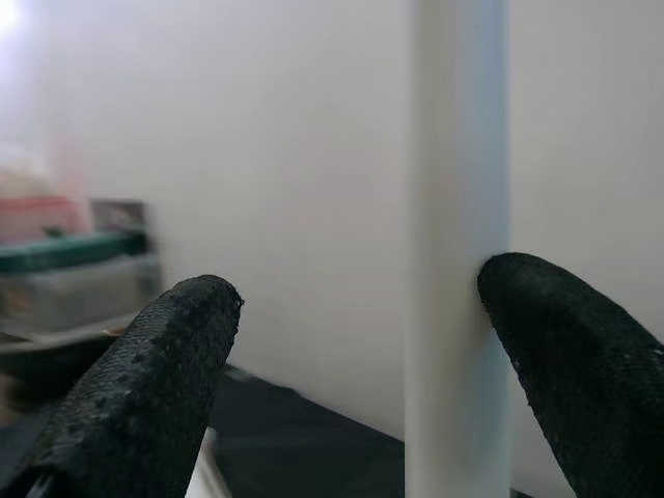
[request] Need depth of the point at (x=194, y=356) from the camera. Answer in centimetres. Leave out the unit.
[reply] 7.1
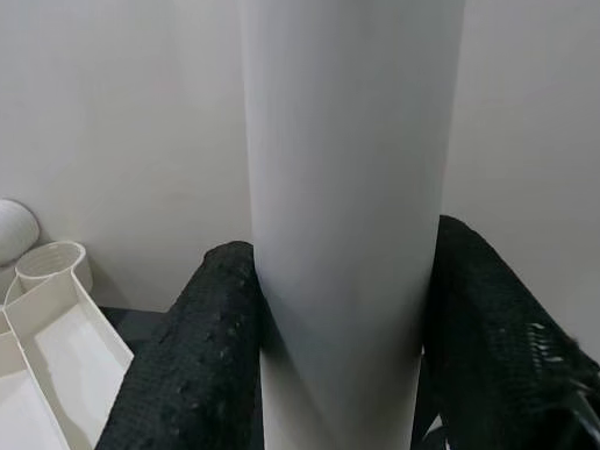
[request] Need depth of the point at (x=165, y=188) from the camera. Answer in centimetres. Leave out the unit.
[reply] 40.6
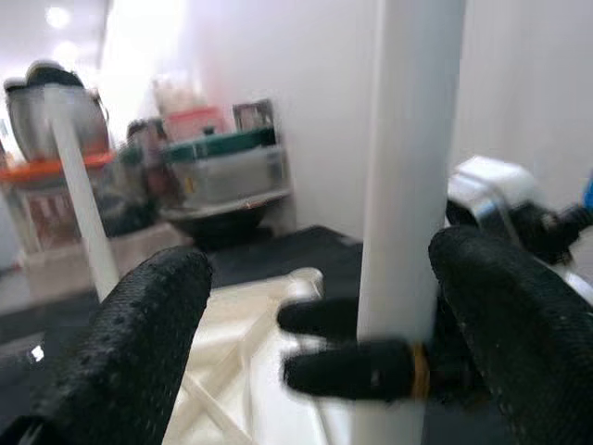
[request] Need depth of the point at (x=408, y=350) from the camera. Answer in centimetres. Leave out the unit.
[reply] 15.3
